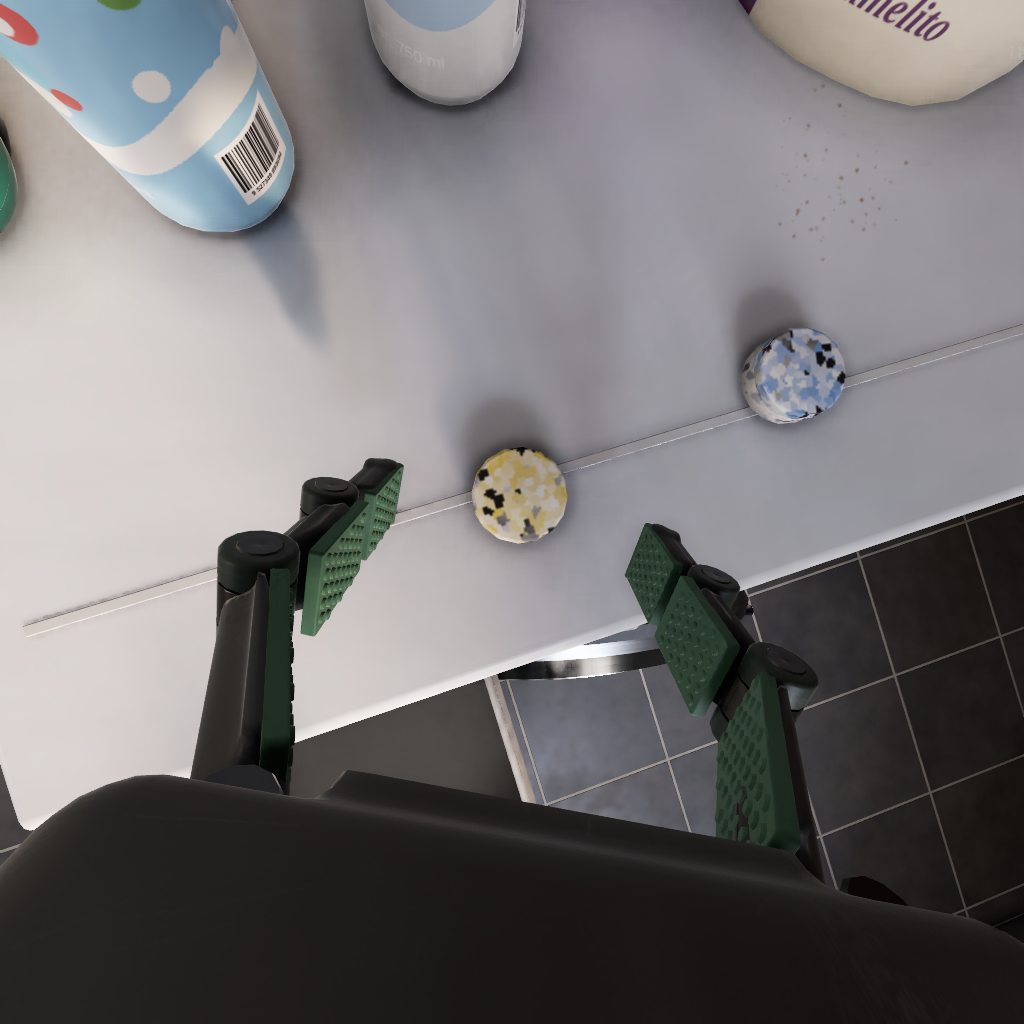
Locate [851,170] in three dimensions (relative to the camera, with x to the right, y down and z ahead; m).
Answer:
(0.172, -0.173, 0.242)

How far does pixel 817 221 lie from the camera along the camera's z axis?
23.9cm

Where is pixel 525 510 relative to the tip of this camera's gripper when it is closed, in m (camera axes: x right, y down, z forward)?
(0.003, -0.010, 0.035)

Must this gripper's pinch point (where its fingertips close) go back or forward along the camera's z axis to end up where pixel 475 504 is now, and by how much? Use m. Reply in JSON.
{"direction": "forward", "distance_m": 0.033}

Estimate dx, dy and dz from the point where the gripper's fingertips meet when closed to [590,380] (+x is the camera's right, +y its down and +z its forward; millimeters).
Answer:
(35, -72, 57)

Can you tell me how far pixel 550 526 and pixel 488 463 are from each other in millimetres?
38

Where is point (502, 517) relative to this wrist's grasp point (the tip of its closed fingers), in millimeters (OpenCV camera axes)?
(-7, -7, 34)

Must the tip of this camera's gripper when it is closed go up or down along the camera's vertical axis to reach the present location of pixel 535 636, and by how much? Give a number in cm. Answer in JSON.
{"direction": "down", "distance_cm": 4.8}

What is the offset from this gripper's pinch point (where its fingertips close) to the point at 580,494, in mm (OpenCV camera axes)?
(30, -18, 56)

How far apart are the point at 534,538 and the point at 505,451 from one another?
39 millimetres

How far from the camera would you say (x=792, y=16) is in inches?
8.91

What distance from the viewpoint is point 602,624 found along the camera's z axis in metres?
0.225

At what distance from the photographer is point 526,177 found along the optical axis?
8.92 inches

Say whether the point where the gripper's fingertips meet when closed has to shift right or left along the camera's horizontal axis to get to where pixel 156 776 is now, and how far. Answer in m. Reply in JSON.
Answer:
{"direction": "left", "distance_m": 0.033}

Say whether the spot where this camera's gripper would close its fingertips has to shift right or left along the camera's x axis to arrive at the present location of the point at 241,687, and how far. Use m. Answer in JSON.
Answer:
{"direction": "left", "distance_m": 0.045}

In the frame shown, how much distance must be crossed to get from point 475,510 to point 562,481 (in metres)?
0.040

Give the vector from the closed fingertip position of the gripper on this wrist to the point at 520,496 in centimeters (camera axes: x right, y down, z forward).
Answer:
(0.1, -1.6, 3.5)

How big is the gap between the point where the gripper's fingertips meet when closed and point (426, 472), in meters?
0.071

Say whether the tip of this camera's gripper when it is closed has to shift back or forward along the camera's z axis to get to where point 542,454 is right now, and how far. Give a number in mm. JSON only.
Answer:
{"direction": "forward", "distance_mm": 37}

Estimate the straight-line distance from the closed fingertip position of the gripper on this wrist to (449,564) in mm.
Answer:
60
